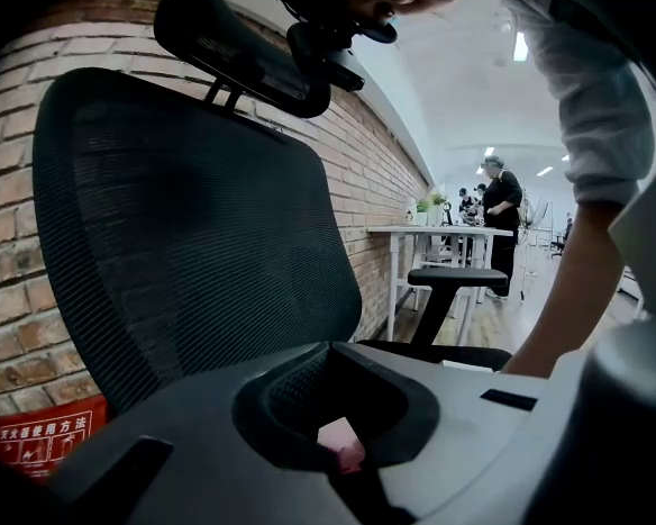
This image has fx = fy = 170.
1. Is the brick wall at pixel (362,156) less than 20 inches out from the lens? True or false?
false
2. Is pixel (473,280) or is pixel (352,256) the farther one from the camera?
Looks like pixel (352,256).
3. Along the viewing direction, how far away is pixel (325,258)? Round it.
It's about 15 inches away.
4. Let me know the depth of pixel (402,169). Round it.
Pixel (402,169) sits about 57 inches away.
